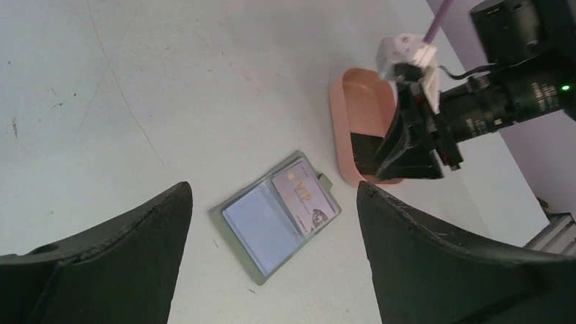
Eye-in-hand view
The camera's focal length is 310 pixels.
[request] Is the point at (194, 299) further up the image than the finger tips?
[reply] no
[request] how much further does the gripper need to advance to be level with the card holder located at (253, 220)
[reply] 0.101 m
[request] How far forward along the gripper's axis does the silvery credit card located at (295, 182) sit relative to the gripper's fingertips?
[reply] 0.156 m
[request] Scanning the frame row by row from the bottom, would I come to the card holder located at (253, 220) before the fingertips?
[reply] yes
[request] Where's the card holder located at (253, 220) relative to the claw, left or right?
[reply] left
